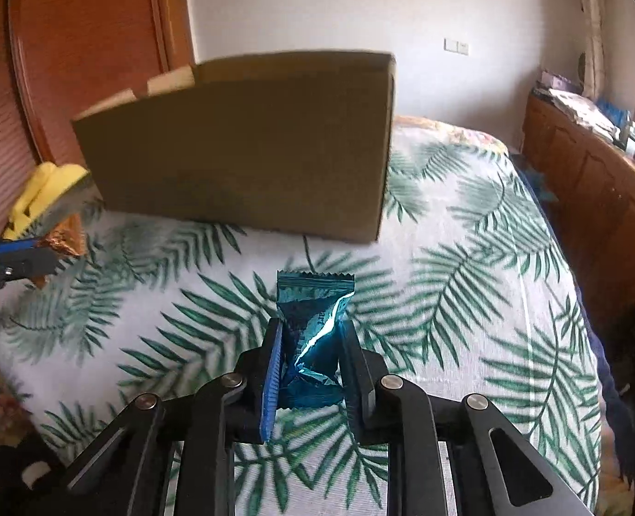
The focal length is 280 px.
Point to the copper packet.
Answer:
(63, 237)

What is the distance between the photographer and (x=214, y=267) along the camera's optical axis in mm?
199

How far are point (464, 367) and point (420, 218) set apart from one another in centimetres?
13.4

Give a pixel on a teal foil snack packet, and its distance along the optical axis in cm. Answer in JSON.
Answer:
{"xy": [314, 316], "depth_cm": 11.2}

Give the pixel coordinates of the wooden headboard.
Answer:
[86, 63]

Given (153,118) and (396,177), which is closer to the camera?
(153,118)

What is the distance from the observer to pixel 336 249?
20.9 cm

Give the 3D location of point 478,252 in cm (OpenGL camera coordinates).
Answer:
(12.9, 0.4, -20.1)

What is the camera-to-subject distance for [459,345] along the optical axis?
14.8cm

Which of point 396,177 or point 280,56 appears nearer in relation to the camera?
point 396,177

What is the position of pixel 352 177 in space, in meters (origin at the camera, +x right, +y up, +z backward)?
(0.022, 0.050, -0.171)

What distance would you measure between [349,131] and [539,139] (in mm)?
1919

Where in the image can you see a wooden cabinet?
[602, 188]

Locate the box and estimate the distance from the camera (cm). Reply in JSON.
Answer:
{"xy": [248, 145], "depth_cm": 17.0}

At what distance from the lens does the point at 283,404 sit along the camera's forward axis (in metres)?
0.099

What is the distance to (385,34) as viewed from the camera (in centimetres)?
138.1

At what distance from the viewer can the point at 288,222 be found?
8.39 inches

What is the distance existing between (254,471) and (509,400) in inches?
5.49

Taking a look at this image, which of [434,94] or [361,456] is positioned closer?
[361,456]

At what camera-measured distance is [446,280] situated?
0.600ft

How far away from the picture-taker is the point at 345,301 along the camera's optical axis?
4.66 inches

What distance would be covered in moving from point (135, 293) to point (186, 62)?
2267mm
